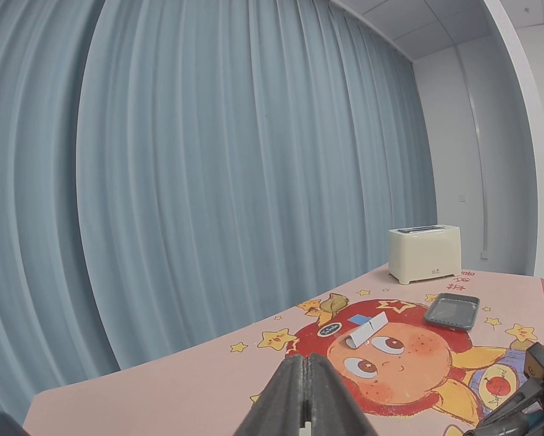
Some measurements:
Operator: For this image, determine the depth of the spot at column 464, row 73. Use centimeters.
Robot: About 173.0 cm.
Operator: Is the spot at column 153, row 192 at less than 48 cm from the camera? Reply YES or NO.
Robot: NO.
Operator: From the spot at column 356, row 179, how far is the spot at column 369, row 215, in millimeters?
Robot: About 285 mm.
